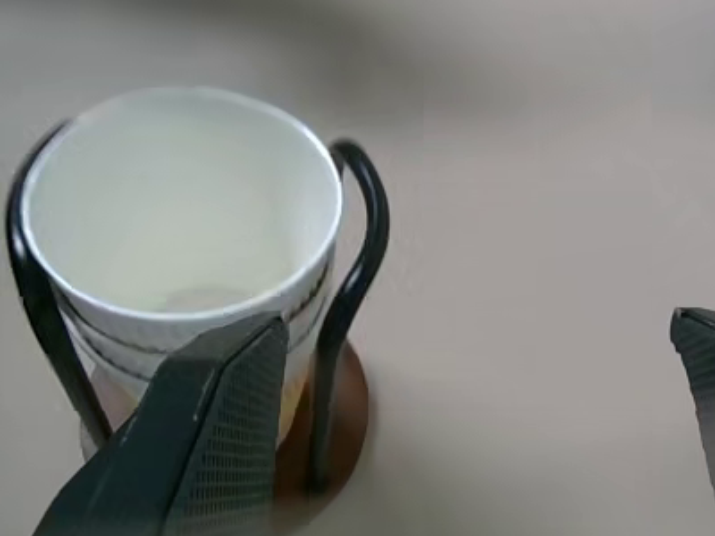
the spot at (422, 442) depth from viewpoint	266 millimetres
shallower of the spot at (471, 474) and the spot at (77, 318)	The spot at (77, 318)
camera range to the spot at (322, 456)	246 millimetres
the spot at (220, 106) compared to the spot at (167, 336), nearer	The spot at (167, 336)
straight-line distance the spot at (422, 442) to the spot at (77, 318)	152 millimetres
distance the spot at (220, 106) to the spot at (167, 336)	61 millimetres
dist the spot at (471, 474) to the spot at (322, 456)	57 millimetres
camera range to the spot at (84, 125)	163 millimetres
